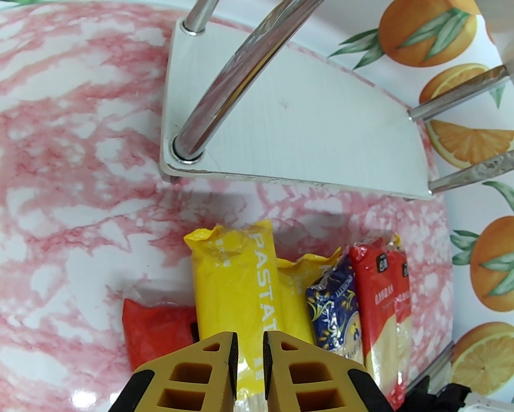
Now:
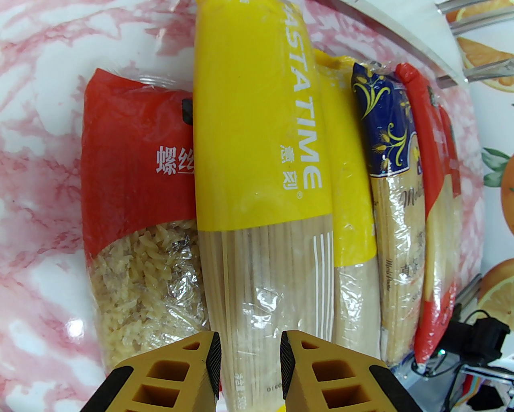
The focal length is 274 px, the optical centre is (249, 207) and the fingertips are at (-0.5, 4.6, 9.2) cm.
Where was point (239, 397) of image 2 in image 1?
out of view
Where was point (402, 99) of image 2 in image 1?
[344, 298]
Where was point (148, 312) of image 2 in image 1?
out of view
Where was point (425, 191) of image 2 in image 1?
[363, 343]
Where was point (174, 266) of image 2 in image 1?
out of view
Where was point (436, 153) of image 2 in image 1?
[379, 309]
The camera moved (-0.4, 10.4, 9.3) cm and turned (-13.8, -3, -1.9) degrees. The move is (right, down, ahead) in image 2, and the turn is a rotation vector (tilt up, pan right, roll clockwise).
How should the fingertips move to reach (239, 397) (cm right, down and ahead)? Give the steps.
In image 1: out of view, so can't triangulate
Depth by eye: about 12.9 cm
Right of the camera: about -0.6 cm
Down from the camera: about 11.1 cm
Offset = (right, down, depth) - fingertips = (-0.6, 11.1, 12.9) - (-0.5, 4.6, 9.2) = (-0.1, 6.5, 3.7) cm
Would the fingertips close on that exact spot? no
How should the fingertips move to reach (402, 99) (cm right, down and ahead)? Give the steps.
In image 1: (344, 298)
Lens distortion: too large to triangulate
Depth by eye: about 15.0 cm
Right of the camera: about 10.4 cm
Down from the camera: about -7.3 cm
Offset = (right, down, depth) - fingertips = (10.4, -7.3, 15.0) - (-0.5, 4.6, 9.2) = (10.9, -11.9, 5.8) cm
Would the fingertips close on that exact spot? no
